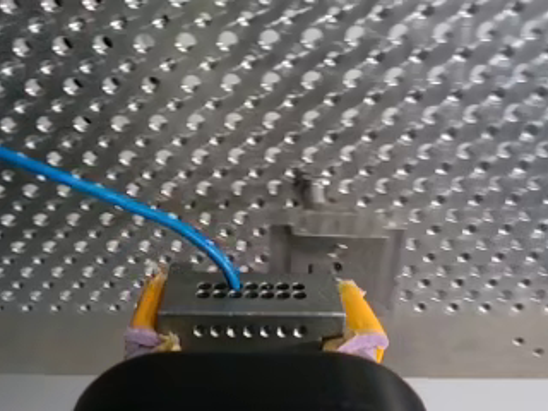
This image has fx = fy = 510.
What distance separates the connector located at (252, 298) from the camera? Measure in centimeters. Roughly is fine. It's 12 cm away.
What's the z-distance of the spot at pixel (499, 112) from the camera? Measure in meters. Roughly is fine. About 0.27 m from the camera.
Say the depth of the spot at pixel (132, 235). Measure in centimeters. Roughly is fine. 31 cm or so.
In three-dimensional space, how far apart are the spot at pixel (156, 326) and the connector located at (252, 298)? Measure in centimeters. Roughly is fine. I'd say 2 cm.
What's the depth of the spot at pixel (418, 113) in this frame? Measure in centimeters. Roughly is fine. Roughly 27 cm.
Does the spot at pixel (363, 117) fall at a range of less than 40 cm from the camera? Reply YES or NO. YES
